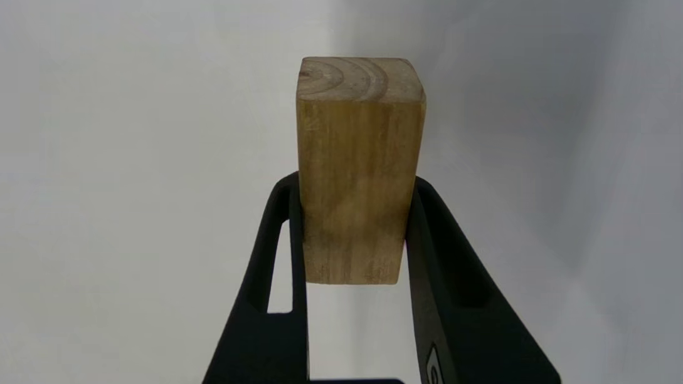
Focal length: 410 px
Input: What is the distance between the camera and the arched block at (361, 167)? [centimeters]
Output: 9.9
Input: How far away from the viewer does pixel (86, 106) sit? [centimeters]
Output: 18.3
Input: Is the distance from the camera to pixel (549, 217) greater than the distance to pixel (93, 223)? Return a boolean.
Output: False
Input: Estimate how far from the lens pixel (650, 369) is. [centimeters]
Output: 21.3
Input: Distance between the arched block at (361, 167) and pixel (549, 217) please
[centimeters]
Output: 11.5
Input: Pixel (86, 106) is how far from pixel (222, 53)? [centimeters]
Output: 7.6
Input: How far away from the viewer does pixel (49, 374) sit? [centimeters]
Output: 33.1
